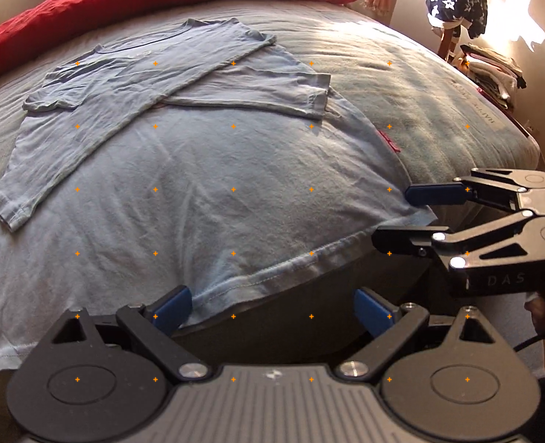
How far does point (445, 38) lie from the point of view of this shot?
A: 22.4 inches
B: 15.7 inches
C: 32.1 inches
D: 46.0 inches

C

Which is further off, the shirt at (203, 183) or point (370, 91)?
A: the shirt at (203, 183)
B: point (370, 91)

B

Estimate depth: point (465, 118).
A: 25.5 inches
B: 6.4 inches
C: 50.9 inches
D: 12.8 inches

D

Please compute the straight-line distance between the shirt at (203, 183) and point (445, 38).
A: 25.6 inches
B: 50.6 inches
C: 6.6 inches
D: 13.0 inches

B

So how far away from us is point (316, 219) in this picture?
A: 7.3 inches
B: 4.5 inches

A

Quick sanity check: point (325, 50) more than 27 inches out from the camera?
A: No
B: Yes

A

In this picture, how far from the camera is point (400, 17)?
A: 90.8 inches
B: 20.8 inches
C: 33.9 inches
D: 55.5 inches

D

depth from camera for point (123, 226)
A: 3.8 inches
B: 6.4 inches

B

